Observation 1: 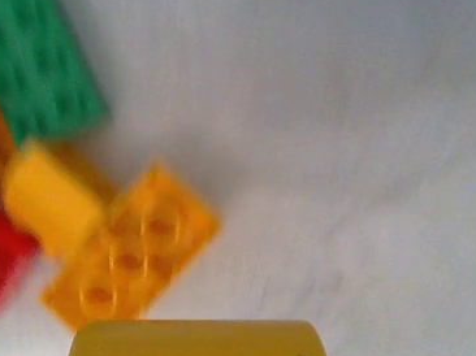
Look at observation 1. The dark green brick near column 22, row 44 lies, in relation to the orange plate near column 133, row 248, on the left side of it in the image.
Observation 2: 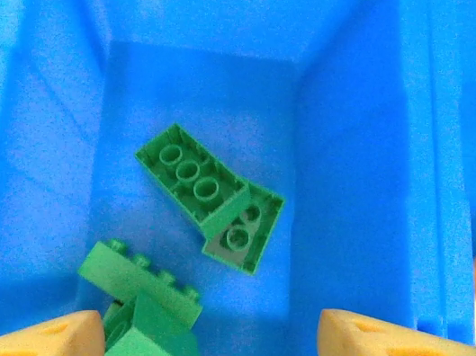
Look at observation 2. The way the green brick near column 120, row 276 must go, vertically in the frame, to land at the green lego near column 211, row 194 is up.
